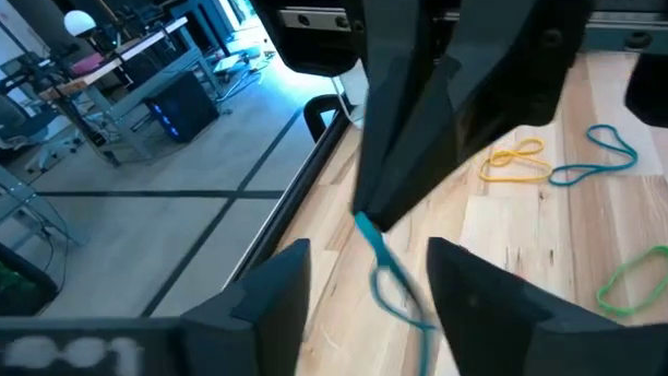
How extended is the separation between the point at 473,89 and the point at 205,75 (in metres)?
3.921

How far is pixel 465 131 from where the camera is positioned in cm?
10.5

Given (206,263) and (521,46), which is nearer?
(521,46)

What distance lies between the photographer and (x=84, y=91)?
2.962 meters

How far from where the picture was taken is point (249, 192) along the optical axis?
223.9cm

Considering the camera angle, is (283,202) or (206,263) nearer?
(283,202)

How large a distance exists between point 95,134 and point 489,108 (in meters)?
4.131

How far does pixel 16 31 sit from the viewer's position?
347.0 cm

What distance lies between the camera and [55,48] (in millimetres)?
3056

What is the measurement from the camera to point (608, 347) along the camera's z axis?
4.4cm

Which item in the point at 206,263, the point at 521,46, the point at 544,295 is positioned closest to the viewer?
the point at 544,295

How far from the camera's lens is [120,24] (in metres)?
3.279

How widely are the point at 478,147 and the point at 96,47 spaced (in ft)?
12.486

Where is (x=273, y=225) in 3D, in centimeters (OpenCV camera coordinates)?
(-8.1, 5.1, 47.6)

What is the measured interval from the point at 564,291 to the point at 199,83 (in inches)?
137.21

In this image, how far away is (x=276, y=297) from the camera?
0.069 meters

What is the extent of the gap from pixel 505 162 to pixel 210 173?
2.517 meters

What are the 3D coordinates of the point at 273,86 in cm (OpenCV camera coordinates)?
(-60.7, -101.0, 356.2)

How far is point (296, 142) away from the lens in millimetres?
2508

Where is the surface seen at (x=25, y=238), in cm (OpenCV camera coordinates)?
(-229.0, 37.8, 262.9)

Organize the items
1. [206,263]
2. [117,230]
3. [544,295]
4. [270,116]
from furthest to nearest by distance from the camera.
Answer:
[270,116] > [117,230] > [206,263] > [544,295]

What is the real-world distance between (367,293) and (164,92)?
3.238 metres

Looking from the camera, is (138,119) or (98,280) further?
(138,119)
